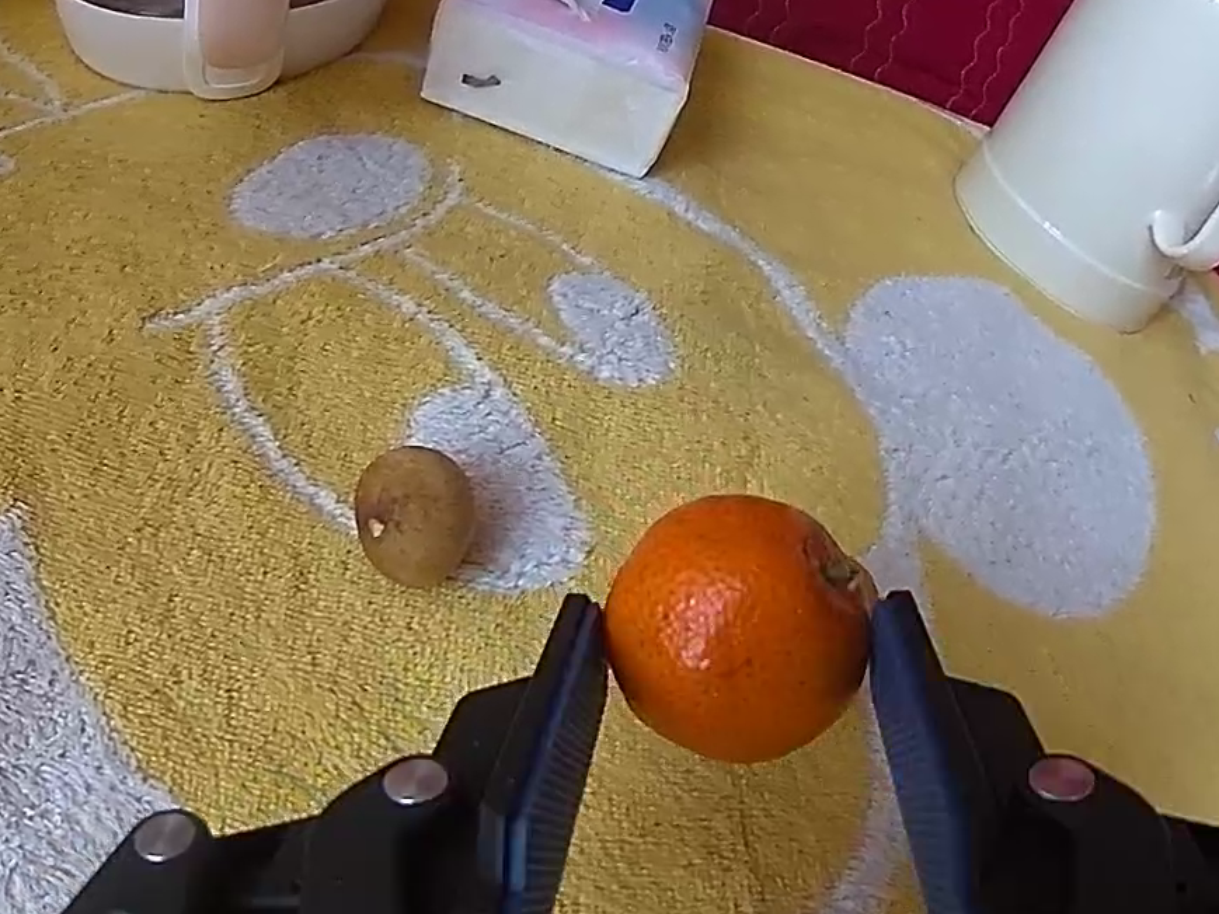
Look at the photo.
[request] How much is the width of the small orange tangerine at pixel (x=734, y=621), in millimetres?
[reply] 37 mm
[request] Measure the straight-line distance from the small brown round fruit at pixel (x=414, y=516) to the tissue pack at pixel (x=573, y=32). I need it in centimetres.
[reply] 18.2 cm
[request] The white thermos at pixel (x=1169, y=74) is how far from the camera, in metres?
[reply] 0.306 m
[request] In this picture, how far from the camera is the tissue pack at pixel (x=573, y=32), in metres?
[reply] 0.267 m
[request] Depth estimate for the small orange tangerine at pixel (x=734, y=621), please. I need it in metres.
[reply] 0.109 m
